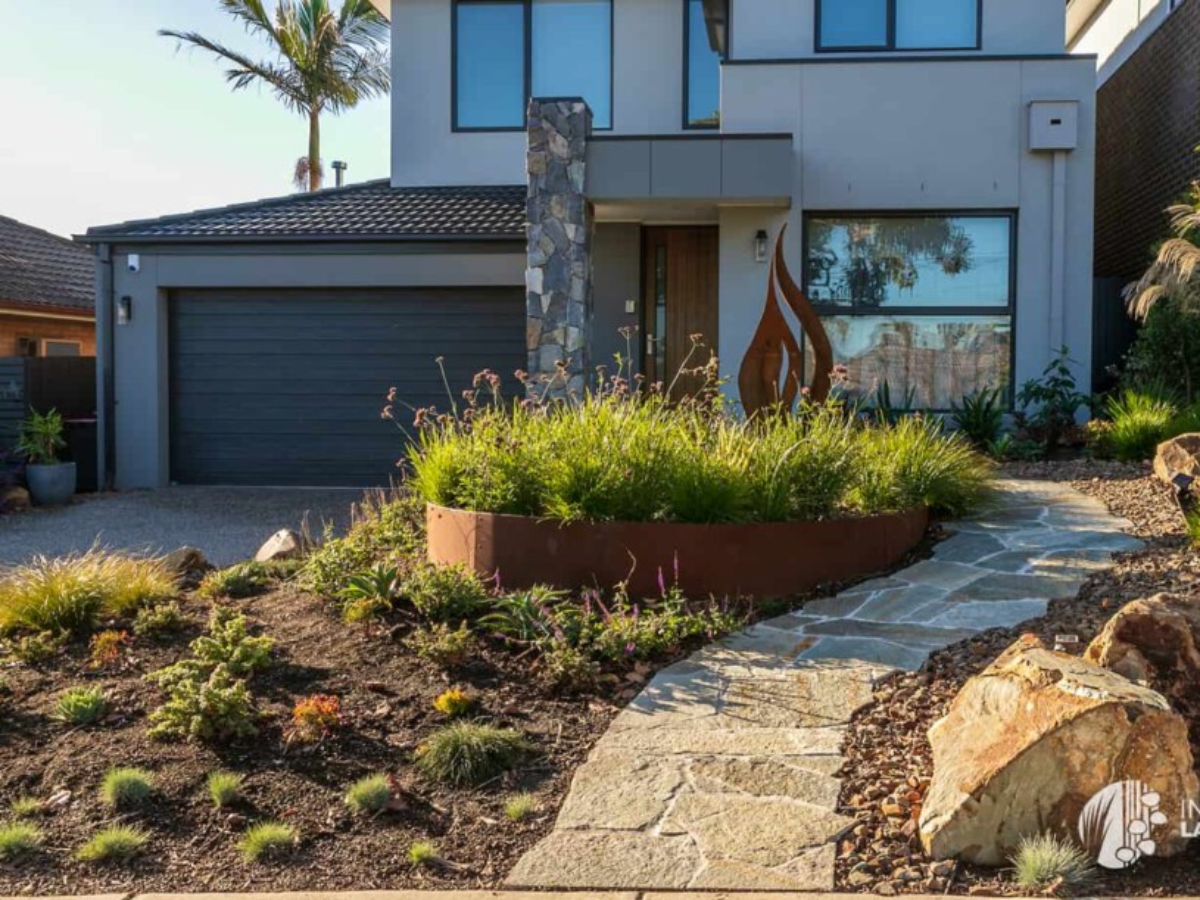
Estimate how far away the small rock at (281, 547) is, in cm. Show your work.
Opposite edges: (253, 558), (304, 545)
Actual span: about 35.3 cm
Span in pixels = sqrt((304 - 253)^2 + (558 - 545)^2) = 53 px
Focal length: about 1120 px
Depth = focal length * actual span / span in pixels = 1120 * 35.3 / 53 = 746.0 cm
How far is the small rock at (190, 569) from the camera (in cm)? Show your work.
Opposite edges: (170, 552), (197, 584)
Actual span: about 27.7 cm
Span in pixels = sqrt((197 - 170)^2 + (584 - 552)^2) = 42 px
Depth = focal length * actual span / span in pixels = 1120 * 27.7 / 42 = 738.7 cm
